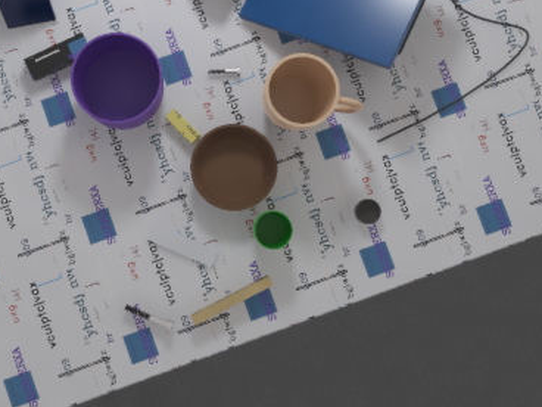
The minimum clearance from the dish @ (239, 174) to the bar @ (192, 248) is 57 mm.
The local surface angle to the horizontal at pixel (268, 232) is 1°.
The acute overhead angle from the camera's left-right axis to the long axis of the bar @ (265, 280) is 27°.
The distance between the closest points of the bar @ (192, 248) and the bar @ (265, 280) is 43 mm.
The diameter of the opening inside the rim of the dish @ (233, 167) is 106 mm.
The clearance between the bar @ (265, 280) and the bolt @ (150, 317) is 22 mm.
